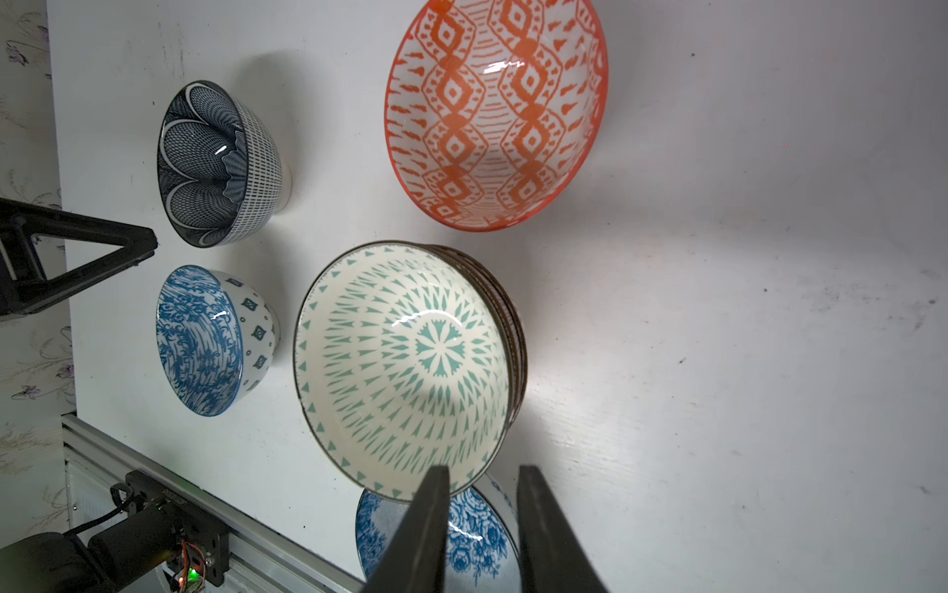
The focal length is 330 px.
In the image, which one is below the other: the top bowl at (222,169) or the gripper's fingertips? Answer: the gripper's fingertips
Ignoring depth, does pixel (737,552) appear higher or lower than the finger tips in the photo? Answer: lower
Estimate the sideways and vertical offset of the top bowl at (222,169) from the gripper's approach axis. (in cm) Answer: 22.5 left and 4.9 up
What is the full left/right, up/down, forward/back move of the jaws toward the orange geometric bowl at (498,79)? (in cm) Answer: 1.2 right, 10.7 up and 17.1 forward
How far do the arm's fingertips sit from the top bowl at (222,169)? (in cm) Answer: 33.5
